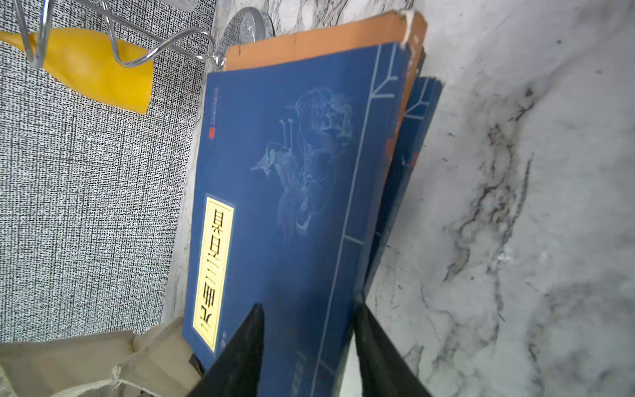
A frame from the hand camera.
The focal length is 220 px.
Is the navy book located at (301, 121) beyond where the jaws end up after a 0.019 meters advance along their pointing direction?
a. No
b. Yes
b. Yes
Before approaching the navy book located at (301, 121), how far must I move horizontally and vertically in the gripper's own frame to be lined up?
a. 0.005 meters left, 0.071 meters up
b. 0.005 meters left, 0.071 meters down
a. 0.005 meters left, 0.071 meters up
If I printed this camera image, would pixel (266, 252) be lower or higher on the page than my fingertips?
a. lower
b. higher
b. higher
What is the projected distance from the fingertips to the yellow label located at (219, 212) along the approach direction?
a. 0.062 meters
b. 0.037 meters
a. 0.062 meters
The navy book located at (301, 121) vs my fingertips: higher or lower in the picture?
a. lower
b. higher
b. higher
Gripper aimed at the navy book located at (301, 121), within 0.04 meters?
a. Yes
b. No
b. No
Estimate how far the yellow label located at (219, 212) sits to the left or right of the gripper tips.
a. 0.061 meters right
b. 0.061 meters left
b. 0.061 meters left
